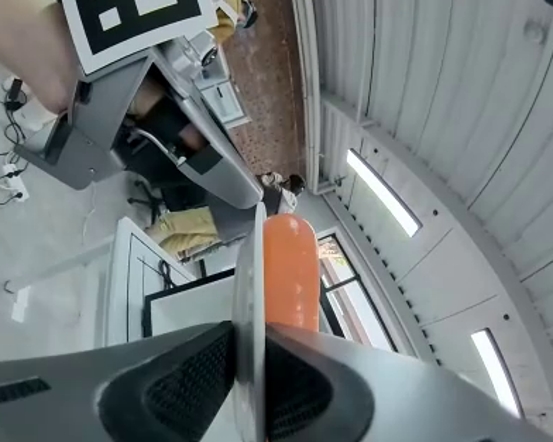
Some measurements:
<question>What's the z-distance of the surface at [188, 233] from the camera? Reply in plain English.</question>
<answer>In camera coordinates, the surface at [188, 233] has a depth of 194.3 centimeters.</answer>
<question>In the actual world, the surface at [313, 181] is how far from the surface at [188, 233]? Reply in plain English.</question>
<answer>The actual distance between the surface at [313, 181] and the surface at [188, 233] is close to 257.5 centimeters.</answer>
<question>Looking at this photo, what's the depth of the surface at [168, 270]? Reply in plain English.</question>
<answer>The surface at [168, 270] sits 73.4 centimeters from the camera.</answer>
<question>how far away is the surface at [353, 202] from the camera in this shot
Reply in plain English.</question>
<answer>The surface at [353, 202] appears at a camera distance of 359.6 centimeters.</answer>
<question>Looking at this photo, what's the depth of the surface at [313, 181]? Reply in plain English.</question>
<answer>From the lens, the surface at [313, 181] is about 383.2 centimeters away.</answer>
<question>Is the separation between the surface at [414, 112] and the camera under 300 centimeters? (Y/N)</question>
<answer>Y</answer>
